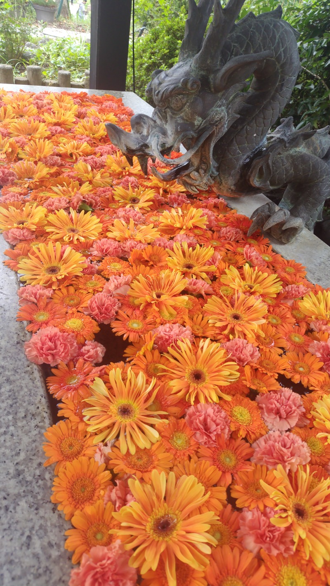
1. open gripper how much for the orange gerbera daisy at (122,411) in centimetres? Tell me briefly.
Something like 9.2 centimeters.
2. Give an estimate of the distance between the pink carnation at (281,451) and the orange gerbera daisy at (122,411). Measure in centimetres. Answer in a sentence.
That's roughly 17.7 centimeters.
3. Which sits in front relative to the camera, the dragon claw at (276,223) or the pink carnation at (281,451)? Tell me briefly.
Should be the pink carnation.
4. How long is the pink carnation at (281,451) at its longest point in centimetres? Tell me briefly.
About 6.4 centimeters, I think.
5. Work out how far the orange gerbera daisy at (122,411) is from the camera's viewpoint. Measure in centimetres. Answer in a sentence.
That's 47.8 centimeters.
